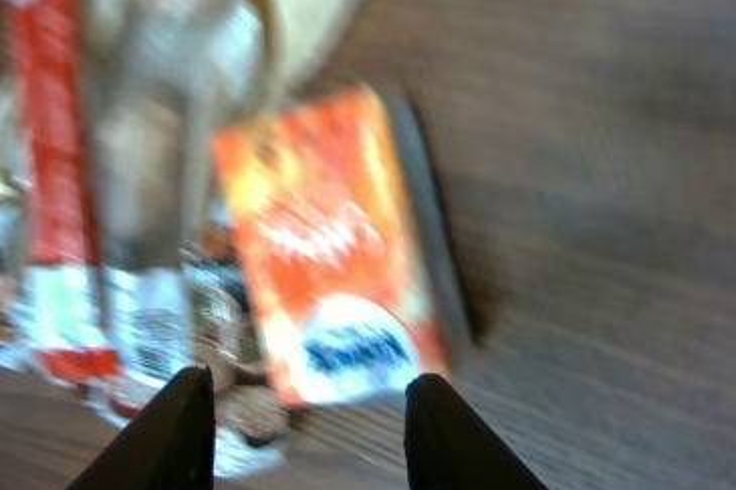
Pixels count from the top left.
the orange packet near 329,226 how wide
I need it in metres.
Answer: Approximately 0.053 metres
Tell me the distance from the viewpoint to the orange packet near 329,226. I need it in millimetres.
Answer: Approximately 161 millimetres
